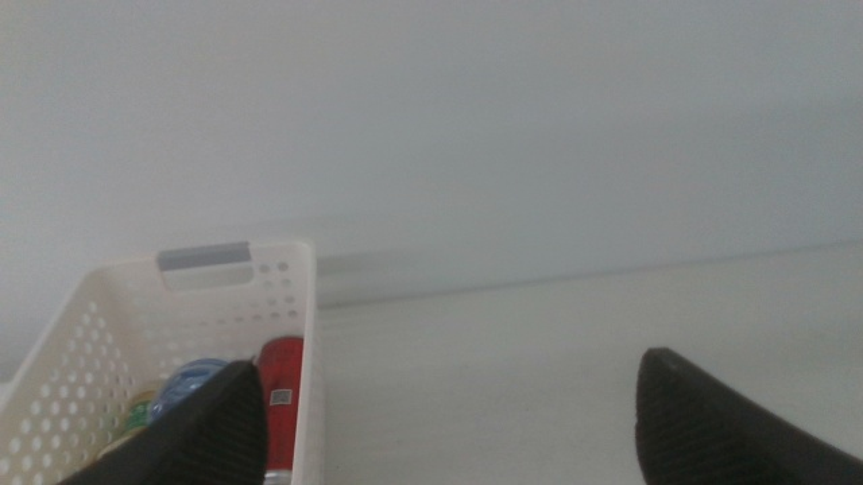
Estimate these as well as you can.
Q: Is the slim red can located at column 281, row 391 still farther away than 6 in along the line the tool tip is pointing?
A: Yes.
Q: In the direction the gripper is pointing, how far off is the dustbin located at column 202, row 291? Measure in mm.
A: 355 mm.
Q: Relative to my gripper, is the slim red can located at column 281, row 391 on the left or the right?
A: Left.
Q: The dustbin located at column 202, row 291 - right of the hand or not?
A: No.
